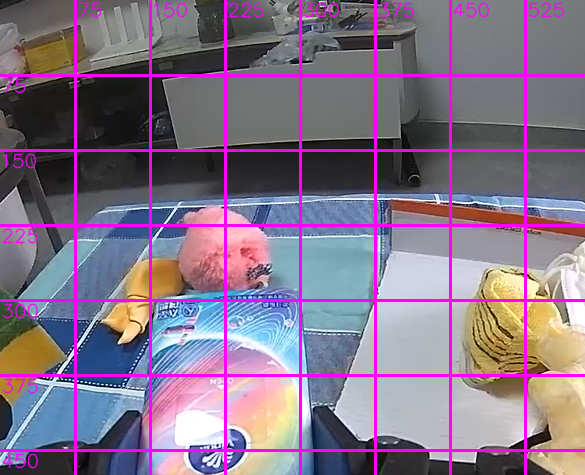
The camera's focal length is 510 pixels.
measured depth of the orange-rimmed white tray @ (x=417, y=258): 0.43 meters
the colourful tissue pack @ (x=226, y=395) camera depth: 0.13 meters
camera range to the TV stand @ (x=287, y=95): 1.26 meters
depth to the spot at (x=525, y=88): 1.59 meters
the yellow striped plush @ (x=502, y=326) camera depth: 0.27 meters
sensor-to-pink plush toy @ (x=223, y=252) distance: 0.37 meters
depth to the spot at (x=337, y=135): 1.31 meters
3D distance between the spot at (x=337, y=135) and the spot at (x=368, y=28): 0.32 meters
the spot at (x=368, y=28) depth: 1.31 meters
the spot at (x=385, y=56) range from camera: 1.18 meters
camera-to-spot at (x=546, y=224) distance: 0.38 meters
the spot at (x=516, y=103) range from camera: 1.63 meters
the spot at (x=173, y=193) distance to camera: 1.55 meters
